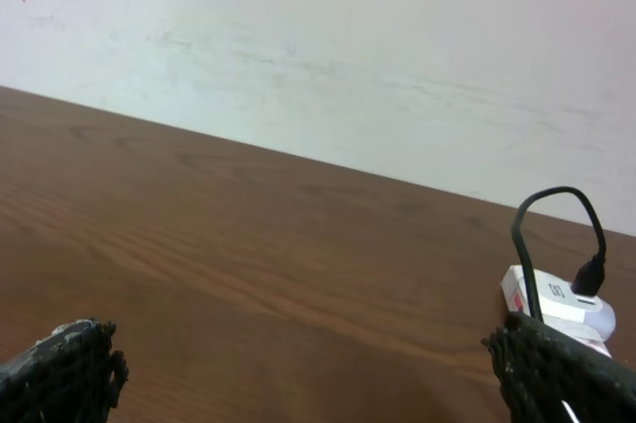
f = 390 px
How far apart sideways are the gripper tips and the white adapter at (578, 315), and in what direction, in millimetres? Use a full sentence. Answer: The side-to-side move that centers the gripper on the white adapter at (578, 315) is 226 millimetres right.
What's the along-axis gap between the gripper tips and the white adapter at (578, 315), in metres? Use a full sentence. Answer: Looking down the gripper's axis, the fingertips are behind the white adapter at (578, 315) by 0.175 metres.
